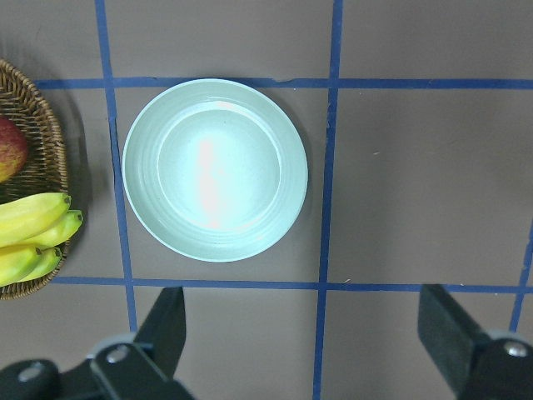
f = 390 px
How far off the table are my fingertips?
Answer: The tips are 28 cm up.
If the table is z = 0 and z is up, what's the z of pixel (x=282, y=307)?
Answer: Its height is 0 cm.
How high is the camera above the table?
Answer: The camera is at 43 cm.
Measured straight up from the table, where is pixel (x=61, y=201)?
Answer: Its height is 9 cm.
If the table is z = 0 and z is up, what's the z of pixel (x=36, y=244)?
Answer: Its height is 7 cm.
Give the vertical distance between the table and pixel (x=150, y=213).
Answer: It's 2 cm up.
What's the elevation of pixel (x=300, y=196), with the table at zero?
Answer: Its height is 2 cm.
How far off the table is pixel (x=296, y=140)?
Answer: It's 2 cm up.
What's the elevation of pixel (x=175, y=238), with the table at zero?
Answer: Its height is 2 cm.
